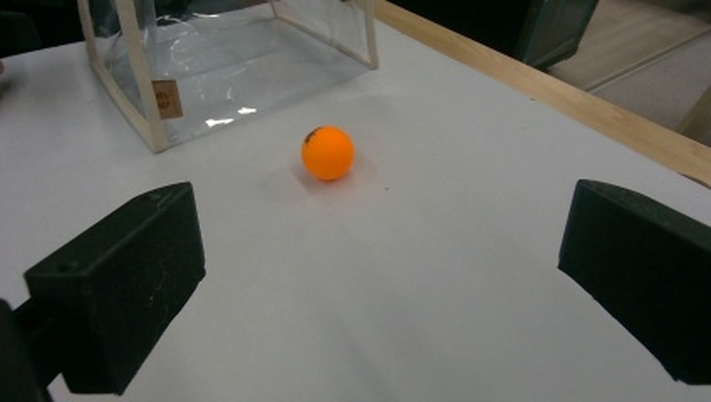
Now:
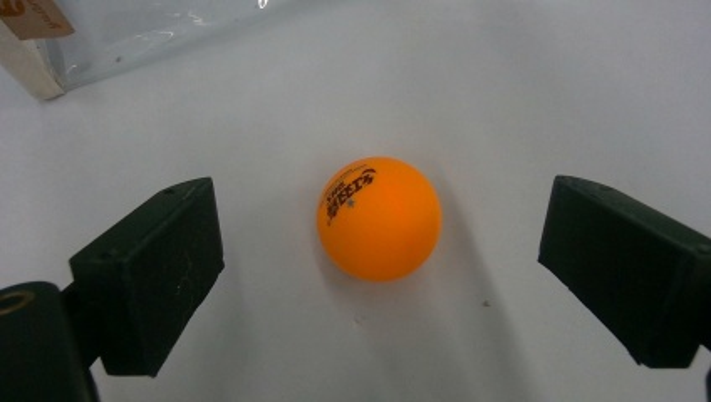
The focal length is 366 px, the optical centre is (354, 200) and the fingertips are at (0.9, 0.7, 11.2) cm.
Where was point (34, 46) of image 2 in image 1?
[164, 122]
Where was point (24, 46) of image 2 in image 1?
[160, 122]
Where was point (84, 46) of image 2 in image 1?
[185, 123]
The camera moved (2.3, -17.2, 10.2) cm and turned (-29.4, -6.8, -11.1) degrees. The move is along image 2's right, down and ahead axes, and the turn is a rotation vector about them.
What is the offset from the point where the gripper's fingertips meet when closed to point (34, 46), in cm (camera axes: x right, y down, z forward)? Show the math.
Match in image 1: (164, 122)
Lens distortion: small
With the camera's turn undone = (164, 122) rotated by (29.4, 6.8, 11.1) degrees = (210, -155)
Shift in y = -155 - 46 = -201 px
Pixels from centre = -155 - 200 = -355 px
Depth = (focal length * move down - pixels from centre * move ahead) / shift = (366 * (-17.2) - (-355) * 10.2) / (-201) = (-6295.2 - (-3621)) / (-201) = -2674.2 / (-201) = 13.3 cm
Right of the camera: about -11.8 cm
Down from the camera: about -5.7 cm
From the fingertips = (right, down, depth) - fingertips = (-11.8, -5.7, 13.3) - (0.9, 0.7, 11.2) = (-12.7, -6.4, 2.1) cm
Between the fingers? no
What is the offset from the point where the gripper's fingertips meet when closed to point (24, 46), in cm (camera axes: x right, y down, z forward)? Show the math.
Match in image 1: (160, 122)
Lens distortion: small
With the camera's turn undone = (160, 122) rotated by (29.4, 6.8, 11.1) degrees = (205, -156)
Shift in y = -156 - 46 = -202 px
Pixels from centre = -156 - 200 = -356 px
Depth = (focal length * move down - pixels from centre * move ahead) / shift = (366 * (-17.2) - (-356) * 10.2) / (-202) = (-6295.2 - (-3631.2)) / (-202) = -2664 / (-202) = 13.2 cm
Right of the camera = (x - centre x) * depth / focal length = (24 - 354) * 13.2 / 366 = -11.9 cm
Down from the camera = (y - centre y) * depth / focal length = (46 - 200) * 13.2 / 366 = -5.6 cm
From the fingertips = (right, down, depth) - fingertips = (-11.9, -5.6, 13.2) - (0.9, 0.7, 11.2) = (-12.8, -6.3, 2.0) cm
Between the fingers? no
